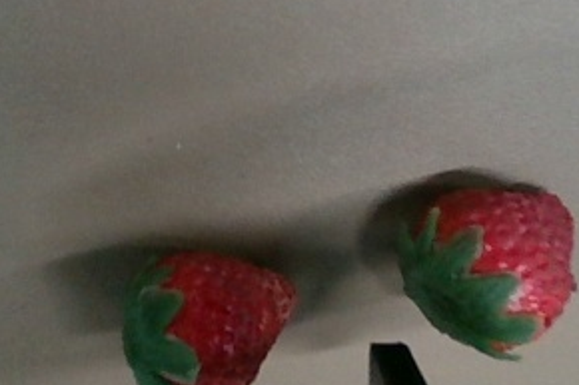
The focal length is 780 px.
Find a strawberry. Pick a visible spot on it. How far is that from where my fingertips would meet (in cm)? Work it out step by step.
Where the fingertips would meet: at (173, 365), depth ≈ 16.4 cm
Strawberry: at (204, 322), depth ≈ 14.4 cm
Forward = object depth - fingertip depth = 14.4 - 16.4 = -2.0 cm
Right of the fingertips ≈ 0.7 cm
Down from the fingertips ≈ -1.5 cm
Distance = √(forward² + right² + down²) = √((-2.0)² + 0.7² + (-1.5)²) = 2.6 cm
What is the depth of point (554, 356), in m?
0.183
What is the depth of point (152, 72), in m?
0.147
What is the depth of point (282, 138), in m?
0.155
